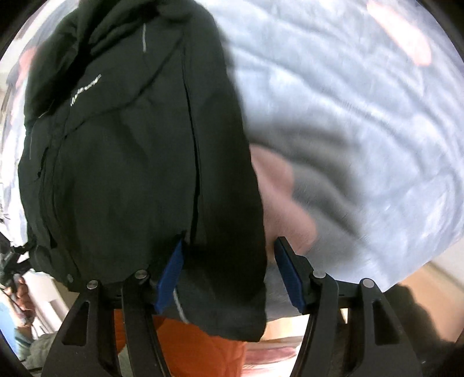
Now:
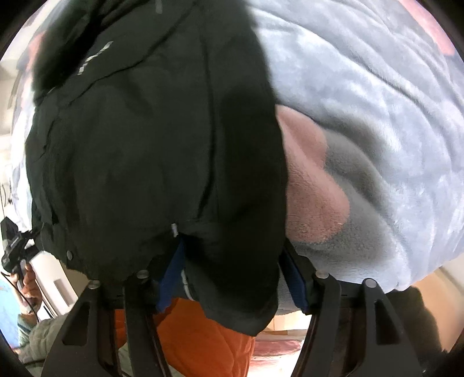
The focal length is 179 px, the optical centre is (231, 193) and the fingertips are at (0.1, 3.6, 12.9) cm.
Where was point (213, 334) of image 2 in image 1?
[205, 343]
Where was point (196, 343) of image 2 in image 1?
[190, 353]
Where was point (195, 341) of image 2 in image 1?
[189, 351]
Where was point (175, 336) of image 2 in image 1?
[171, 348]
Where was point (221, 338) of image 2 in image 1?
[213, 346]
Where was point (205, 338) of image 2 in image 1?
[198, 347]
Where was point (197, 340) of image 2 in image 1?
[191, 350]
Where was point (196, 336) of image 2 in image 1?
[190, 347]
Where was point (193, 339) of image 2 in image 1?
[187, 349]
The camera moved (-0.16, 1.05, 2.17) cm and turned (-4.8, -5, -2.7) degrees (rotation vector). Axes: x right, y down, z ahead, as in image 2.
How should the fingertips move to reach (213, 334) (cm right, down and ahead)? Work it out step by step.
Same point in image 1: (205, 343)
Lens distortion: too large to triangulate
Depth ≈ 21.8 cm
Right of the camera ≈ -2.9 cm
Down from the camera ≈ 22.5 cm
Offset = (right, down, depth) - fingertips = (-2.9, 22.5, 21.8) - (0.1, 3.6, 12.9) = (-3.0, 18.9, 8.9) cm
Between the fingers? no
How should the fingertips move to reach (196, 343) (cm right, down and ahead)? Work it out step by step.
Same point in image 1: (190, 353)
Lens distortion: too large to triangulate
Depth ≈ 19.5 cm
Right of the camera ≈ -5.3 cm
Down from the camera ≈ 22.7 cm
Offset = (right, down, depth) - fingertips = (-5.3, 22.7, 19.5) - (0.1, 3.6, 12.9) = (-5.4, 19.1, 6.6) cm
Between the fingers? no
